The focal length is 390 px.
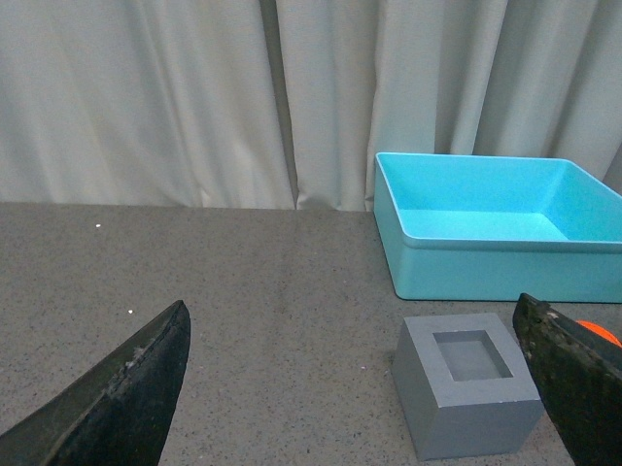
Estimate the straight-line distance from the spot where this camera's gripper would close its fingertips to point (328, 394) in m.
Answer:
0.305

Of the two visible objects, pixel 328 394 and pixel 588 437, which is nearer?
pixel 588 437

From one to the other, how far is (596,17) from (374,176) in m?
0.372

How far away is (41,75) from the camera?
550mm

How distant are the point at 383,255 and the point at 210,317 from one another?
261 millimetres

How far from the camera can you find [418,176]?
64.1cm

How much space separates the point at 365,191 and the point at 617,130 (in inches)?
15.83

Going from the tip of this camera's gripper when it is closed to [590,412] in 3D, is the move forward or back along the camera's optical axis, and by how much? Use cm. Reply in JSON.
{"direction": "back", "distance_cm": 2.6}

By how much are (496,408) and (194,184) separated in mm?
538

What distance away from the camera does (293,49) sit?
506mm

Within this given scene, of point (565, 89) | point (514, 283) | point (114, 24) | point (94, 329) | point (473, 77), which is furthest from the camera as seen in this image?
point (565, 89)

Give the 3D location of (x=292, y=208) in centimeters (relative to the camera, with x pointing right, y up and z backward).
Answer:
(-3.2, 5.3, -66.8)

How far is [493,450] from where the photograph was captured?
1.075 feet

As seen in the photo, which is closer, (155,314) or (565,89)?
(155,314)

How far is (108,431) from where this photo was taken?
0.065 meters

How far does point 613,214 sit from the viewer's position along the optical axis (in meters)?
0.535

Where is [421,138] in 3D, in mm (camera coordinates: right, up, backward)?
(174, 159, -609)

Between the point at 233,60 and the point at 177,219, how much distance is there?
264mm

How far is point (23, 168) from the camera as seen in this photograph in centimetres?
63.0

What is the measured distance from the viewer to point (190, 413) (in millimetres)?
356

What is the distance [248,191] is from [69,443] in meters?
0.614

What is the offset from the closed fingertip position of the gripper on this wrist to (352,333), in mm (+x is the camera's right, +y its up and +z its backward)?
(37, -89, -341)

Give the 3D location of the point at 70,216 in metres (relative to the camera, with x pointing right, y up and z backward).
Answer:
(-0.394, 0.036, -0.632)

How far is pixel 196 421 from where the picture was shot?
349 mm

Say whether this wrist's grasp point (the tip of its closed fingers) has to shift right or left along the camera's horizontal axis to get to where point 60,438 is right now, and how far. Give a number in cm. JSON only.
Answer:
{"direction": "left", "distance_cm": 4.8}

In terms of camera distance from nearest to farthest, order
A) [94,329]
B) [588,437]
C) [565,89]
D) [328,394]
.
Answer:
[588,437] → [328,394] → [94,329] → [565,89]
